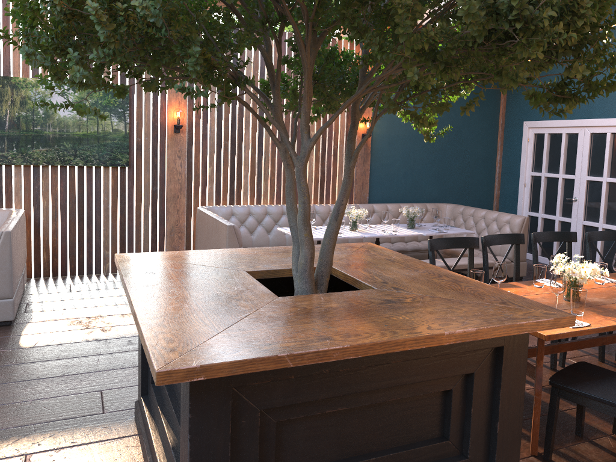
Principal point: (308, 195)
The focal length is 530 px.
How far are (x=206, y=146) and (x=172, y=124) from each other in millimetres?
512

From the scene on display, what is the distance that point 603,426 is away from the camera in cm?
334

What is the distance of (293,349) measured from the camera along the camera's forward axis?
1.81 meters

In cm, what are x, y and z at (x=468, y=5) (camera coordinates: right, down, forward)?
(50, -59, 166)

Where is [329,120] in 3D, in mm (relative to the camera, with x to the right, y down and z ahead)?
(103, -348, 2486)

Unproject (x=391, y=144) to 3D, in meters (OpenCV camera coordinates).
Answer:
(1.28, -0.79, 8.19)

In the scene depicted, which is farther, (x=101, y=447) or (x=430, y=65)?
(x=101, y=447)

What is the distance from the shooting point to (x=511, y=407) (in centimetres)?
239

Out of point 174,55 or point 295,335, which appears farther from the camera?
point 174,55

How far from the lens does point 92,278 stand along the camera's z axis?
641cm

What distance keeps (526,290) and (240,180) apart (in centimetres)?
436

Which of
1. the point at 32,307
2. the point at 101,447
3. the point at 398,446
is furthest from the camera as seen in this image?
the point at 32,307

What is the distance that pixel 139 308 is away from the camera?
2.19 metres

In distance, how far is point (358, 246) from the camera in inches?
147

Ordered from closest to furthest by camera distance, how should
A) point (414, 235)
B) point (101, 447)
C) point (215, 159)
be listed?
point (101, 447) → point (414, 235) → point (215, 159)

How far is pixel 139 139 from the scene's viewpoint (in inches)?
262

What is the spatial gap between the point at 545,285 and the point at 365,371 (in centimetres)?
238

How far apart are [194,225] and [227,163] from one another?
94cm

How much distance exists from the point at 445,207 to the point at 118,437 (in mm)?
6385

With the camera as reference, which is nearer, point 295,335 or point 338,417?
point 295,335

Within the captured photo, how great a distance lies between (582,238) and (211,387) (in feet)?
23.9

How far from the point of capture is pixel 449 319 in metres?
2.20

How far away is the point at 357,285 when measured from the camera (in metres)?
2.81
